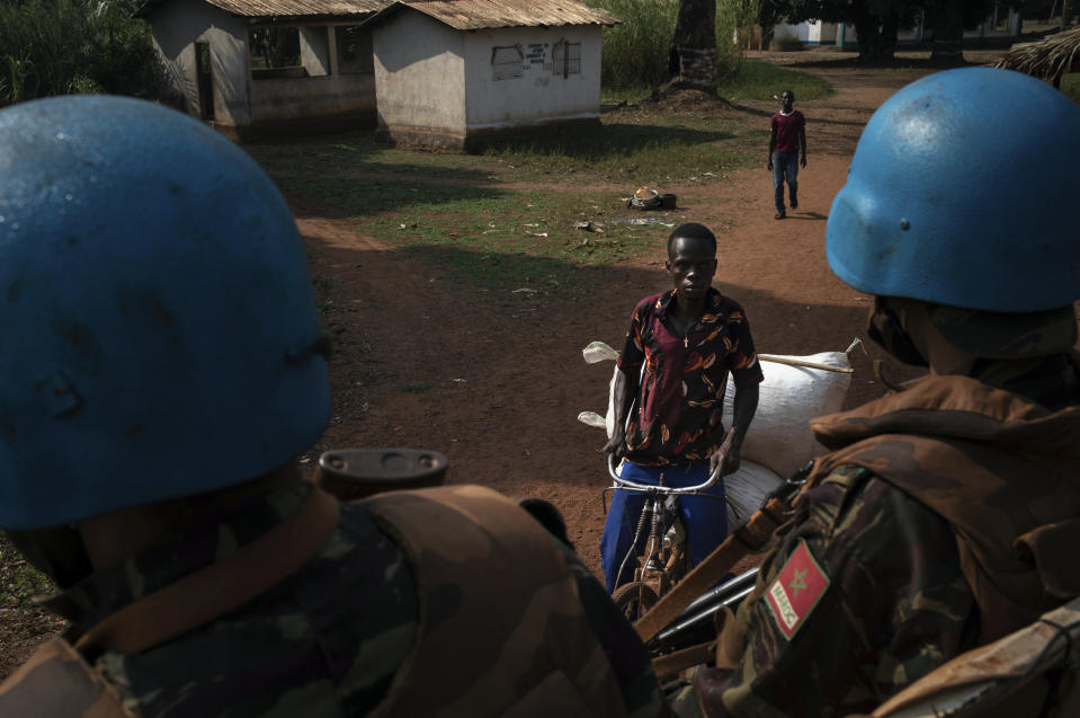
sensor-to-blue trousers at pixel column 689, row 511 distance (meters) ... 4.45
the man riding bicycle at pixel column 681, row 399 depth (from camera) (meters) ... 4.44
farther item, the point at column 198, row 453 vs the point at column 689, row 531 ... point at column 689, row 531
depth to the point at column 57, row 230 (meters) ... 2.43
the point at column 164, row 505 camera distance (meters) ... 2.49
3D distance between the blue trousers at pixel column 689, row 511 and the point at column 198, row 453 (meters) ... 2.25
